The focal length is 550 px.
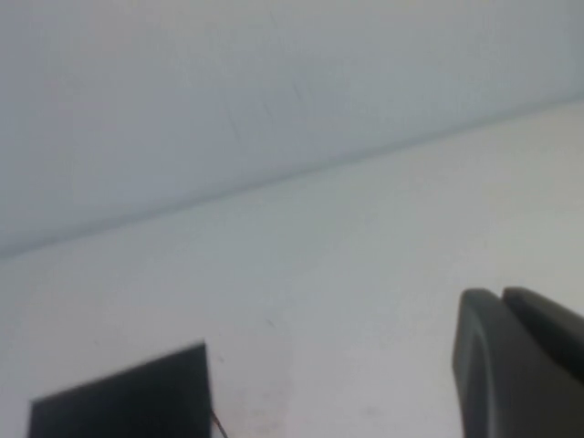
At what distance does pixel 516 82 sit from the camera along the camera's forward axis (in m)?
0.706

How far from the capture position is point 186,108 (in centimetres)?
66.6

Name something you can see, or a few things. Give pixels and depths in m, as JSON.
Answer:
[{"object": "pale wall", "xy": [275, 74], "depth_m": 0.660}, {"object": "case", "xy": [129, 401], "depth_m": 0.439}]

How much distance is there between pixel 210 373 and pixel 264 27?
0.386m

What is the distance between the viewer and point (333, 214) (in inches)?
24.99

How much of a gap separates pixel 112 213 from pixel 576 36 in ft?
2.062

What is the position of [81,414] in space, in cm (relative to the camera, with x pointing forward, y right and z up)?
(44.3, -16.2, -15.2)

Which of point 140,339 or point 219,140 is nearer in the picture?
point 140,339

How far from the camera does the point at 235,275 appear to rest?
588mm

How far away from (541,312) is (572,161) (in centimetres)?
56.4

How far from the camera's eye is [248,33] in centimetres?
62.8

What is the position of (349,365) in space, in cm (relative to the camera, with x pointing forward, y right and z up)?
(44.2, 5.3, -11.3)

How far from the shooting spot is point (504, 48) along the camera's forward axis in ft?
2.228

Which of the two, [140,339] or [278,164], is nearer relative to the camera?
[140,339]

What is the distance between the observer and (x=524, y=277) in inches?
18.44

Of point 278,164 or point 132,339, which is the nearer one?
point 132,339

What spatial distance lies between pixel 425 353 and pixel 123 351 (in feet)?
0.924

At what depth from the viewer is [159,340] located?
0.527 metres
